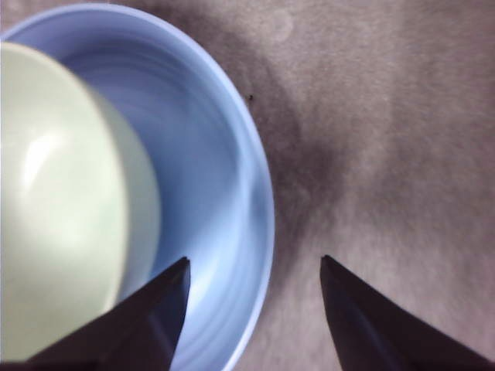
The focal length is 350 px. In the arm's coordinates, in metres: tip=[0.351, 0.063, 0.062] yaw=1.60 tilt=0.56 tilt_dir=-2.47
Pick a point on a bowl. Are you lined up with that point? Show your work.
Bowl: at (81, 199)
Spot straight below the gripper: (269, 262)
Offset right in the image ≈ -0.106 m
Offset up in the image ≈ 0.024 m
Image right, in the arm's axes = (cos(yaw), sin(yaw)) = (cos(1.60), sin(1.60)) = (-0.029, 1.000)
Image up, in the arm's axes = (-sin(yaw), cos(yaw)) = (-1.000, -0.029)
Move = offset right × image right + offset up × image up = -0.106 × (-0.029, 1.000) + 0.024 × (-1.000, -0.029) = (-0.021, -0.107) m
Target = tip + move = (0.351, 0.063) + (-0.021, -0.107) = (0.330, -0.044) m
Distance to move = √((-0.021)² + (-0.107)²) = 0.109 m
Lined up (within 0.02 m)? 0.109 ≥ 0.02, so no
